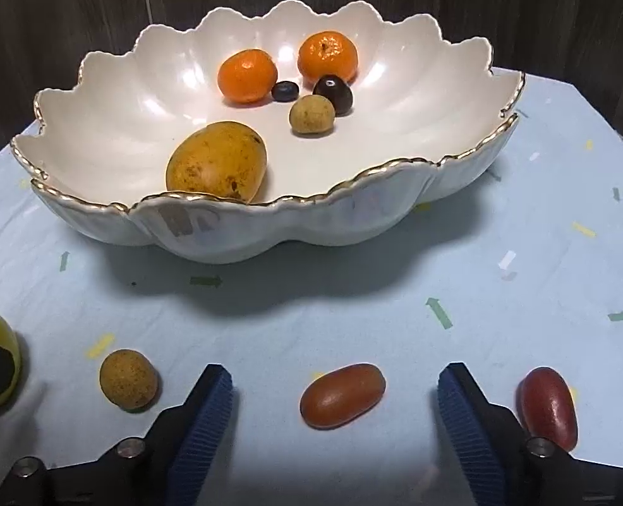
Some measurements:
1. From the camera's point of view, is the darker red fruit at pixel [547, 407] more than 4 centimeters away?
Yes.
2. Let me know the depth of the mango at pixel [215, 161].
It's about 16.8 centimeters away.
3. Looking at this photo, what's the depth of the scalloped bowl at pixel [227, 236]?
Maybe 12.2 centimeters.
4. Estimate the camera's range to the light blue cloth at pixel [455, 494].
10.1 centimeters, roughly.
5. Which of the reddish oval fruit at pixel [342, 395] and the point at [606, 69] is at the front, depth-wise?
the reddish oval fruit at pixel [342, 395]
